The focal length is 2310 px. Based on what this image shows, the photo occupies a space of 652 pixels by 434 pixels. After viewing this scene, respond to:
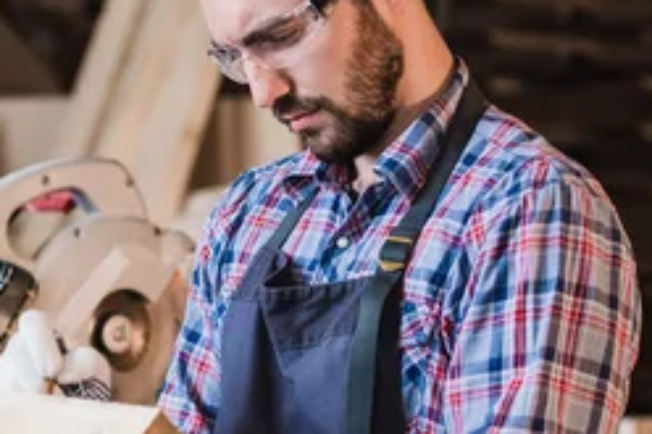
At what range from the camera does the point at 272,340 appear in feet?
7.27

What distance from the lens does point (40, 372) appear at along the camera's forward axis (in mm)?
2533

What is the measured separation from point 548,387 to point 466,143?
0.97 feet

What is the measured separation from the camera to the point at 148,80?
533 cm

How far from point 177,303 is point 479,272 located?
4.01 feet

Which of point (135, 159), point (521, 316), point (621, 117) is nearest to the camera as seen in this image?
point (521, 316)

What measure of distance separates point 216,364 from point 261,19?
1.27ft

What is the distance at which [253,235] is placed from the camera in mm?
2378

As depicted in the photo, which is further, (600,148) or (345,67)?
(600,148)

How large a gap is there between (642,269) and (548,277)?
236 inches

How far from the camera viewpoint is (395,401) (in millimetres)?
2131

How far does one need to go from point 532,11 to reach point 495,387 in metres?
5.81

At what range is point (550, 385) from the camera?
6.66ft

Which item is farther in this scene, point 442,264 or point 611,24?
point 611,24

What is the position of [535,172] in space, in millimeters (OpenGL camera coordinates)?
(189, 40, -2117)

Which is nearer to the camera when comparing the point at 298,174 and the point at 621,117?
the point at 298,174

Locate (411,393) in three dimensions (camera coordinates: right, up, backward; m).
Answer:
(0.08, -0.16, -2.14)

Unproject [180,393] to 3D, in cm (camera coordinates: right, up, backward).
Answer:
(-15, -18, -240)

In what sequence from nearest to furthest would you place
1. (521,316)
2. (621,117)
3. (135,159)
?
(521,316), (135,159), (621,117)

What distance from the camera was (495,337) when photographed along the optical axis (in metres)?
2.06

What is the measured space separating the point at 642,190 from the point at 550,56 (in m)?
0.60

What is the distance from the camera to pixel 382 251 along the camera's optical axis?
2171 mm

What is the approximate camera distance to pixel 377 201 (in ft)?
7.37
